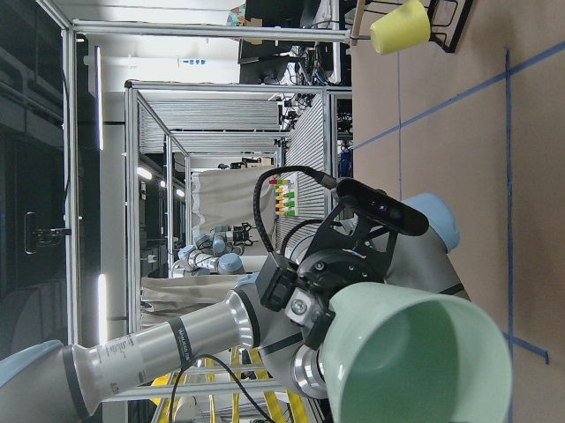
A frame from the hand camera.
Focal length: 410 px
How far off is the point at (535, 141) from whoever took this picture in inches? A rough figure will do. Answer in a sentence. In camera coordinates, the point at (535, 141) has a depth of 22 in.
What's the distance from my viewpoint to the point at (433, 39) in inches? A rough figure will do. Answer in a sentence. The point at (433, 39) is at a depth of 32 in.
How far does the camera sit from the point at (249, 299) in inches? A rough figure will do. Answer in a sentence. Seen from the camera, the point at (249, 299) lies at a depth of 21 in.
Estimate the distance between the camera and the point at (264, 344). I need it in inches. A rough figure will do. Answer in a sentence. The point at (264, 344) has a depth from the camera of 21 in.
